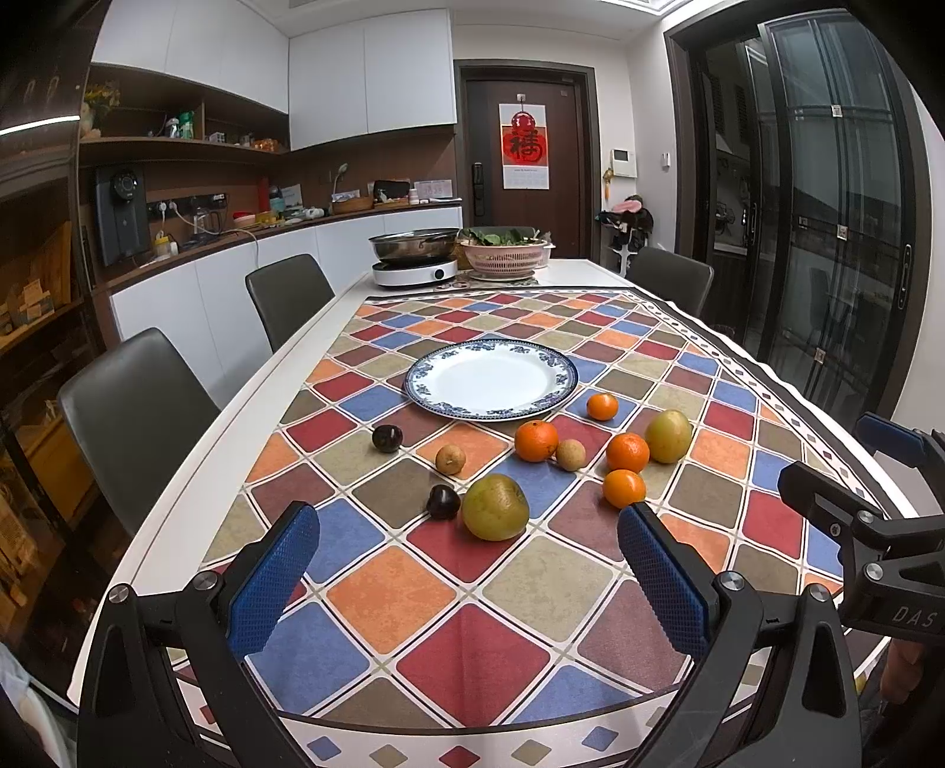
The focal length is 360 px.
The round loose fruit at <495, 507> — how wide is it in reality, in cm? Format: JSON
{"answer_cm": 4.7}

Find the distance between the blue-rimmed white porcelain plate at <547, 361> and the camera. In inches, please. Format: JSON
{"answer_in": 19.4}

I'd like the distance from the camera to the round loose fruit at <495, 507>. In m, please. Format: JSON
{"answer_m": 0.235}

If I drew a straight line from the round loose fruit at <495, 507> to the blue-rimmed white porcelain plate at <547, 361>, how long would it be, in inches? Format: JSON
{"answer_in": 11.9}

